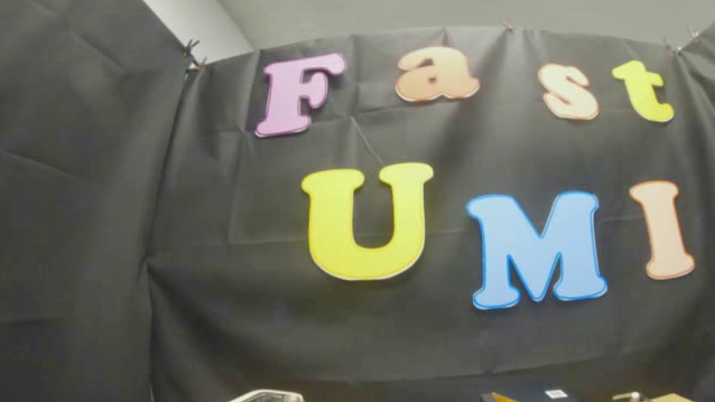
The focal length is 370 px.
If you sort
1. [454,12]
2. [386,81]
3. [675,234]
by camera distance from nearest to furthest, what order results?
[675,234]
[386,81]
[454,12]

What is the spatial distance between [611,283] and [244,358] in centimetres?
102.6

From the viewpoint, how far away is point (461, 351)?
77.4 cm

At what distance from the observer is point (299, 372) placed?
82.7 cm

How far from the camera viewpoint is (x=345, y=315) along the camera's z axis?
858 mm

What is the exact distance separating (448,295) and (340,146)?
56.6 cm

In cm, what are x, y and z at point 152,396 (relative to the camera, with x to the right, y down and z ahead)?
(-67.2, 66.5, 83.7)

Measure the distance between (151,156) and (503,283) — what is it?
1141mm

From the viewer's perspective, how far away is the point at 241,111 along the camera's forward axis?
1.173 m

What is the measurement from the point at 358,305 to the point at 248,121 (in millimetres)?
770

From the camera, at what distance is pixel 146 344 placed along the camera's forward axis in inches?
32.40

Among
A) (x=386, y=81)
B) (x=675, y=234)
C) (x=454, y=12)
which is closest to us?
(x=675, y=234)

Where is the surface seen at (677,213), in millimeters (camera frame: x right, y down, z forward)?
(954, 1, 762)

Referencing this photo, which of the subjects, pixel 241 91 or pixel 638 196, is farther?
pixel 241 91

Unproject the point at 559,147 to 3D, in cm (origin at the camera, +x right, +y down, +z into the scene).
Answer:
(58.2, -19.6, 92.1)

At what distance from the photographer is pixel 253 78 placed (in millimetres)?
1229

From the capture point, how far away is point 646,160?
850 millimetres

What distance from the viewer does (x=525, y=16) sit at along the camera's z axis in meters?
1.959

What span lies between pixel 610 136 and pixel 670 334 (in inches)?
27.85

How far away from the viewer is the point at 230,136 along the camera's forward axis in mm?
1139

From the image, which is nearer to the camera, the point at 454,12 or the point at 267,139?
the point at 267,139

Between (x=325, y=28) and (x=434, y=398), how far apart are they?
2718 millimetres

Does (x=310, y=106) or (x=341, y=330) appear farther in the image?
(x=310, y=106)
